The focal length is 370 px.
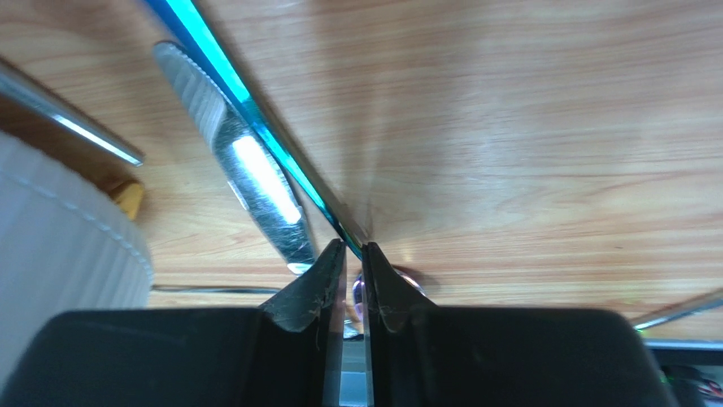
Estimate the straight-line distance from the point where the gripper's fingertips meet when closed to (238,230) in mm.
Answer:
51

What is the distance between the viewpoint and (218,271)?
0.196 meters

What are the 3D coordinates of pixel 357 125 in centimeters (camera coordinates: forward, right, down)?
(9.8, 0.0, -2.1)

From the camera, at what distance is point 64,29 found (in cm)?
8.0

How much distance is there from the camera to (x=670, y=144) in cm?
9.6

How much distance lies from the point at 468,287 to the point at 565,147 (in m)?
0.107

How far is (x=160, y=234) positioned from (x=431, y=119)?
133 millimetres

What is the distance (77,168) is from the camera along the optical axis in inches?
4.91

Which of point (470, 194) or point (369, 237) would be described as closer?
point (470, 194)

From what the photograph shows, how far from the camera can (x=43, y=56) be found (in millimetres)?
87

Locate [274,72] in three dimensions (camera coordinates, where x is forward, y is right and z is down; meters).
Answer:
(0.086, -0.019, -0.031)

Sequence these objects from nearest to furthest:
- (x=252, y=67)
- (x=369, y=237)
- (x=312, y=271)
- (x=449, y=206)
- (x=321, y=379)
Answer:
(x=321, y=379)
(x=252, y=67)
(x=312, y=271)
(x=449, y=206)
(x=369, y=237)

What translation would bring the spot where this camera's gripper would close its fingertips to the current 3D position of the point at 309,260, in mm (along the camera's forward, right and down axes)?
(19, -21, 10)

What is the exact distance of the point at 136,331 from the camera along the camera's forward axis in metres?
0.033

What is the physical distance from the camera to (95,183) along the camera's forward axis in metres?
0.131

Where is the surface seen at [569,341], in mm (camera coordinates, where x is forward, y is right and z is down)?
(32, 19, 12)

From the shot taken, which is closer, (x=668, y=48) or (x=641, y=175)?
(x=668, y=48)

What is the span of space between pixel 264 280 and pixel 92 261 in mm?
107

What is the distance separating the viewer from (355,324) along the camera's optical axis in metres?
0.268

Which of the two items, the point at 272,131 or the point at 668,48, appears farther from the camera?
the point at 272,131

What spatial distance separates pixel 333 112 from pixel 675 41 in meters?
0.074

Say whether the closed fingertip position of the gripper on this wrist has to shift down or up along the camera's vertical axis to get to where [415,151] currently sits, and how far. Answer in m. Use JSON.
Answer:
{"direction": "up", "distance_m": 0.032}

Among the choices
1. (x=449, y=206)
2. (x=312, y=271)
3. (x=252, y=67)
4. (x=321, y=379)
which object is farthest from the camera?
(x=449, y=206)

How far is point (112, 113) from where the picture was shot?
0.101m

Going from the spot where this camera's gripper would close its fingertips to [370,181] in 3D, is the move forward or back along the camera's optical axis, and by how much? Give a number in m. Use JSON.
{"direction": "back", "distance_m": 0.030}

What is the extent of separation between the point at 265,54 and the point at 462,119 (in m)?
0.051

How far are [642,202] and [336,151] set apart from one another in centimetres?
10.1
